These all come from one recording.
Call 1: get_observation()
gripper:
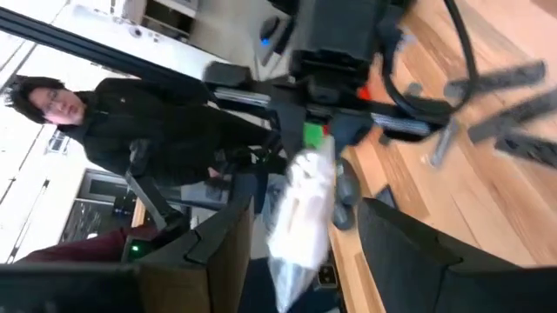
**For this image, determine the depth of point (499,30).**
Its depth is about 0.412 m.

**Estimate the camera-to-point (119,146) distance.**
Close to 1.278 m.

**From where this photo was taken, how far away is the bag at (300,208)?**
That's 0.157 m.

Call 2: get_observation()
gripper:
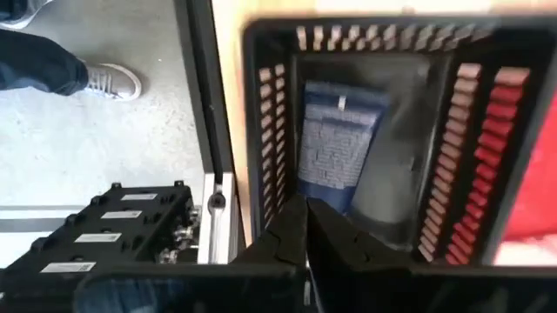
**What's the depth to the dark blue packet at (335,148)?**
Around 0.153 m.

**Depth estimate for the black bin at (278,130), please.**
Somewhere near 0.150 m.

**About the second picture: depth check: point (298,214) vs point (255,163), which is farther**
Point (255,163) sits farther back.

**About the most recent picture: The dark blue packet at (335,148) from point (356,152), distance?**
0.012 m

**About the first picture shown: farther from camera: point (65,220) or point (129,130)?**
It's point (65,220).

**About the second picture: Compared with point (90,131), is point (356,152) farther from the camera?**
Nope

